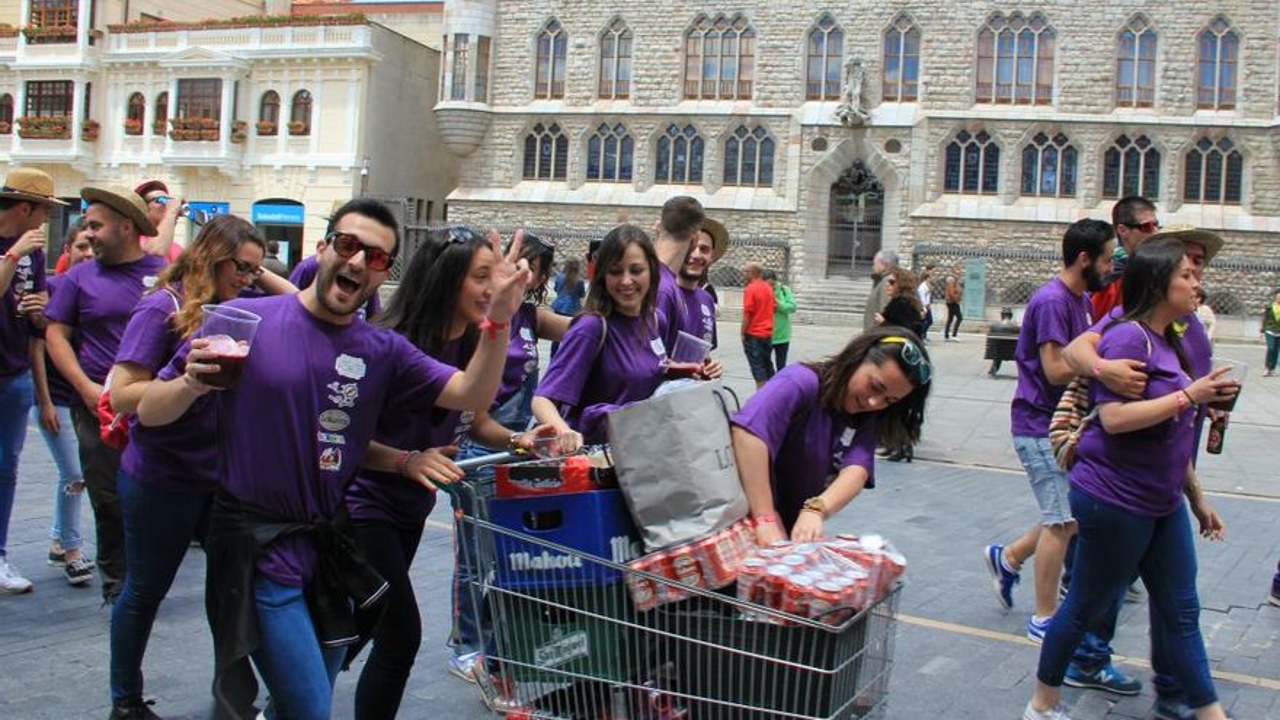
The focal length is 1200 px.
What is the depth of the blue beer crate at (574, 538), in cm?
309.6
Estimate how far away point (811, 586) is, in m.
2.818
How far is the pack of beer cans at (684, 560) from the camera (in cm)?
292.8
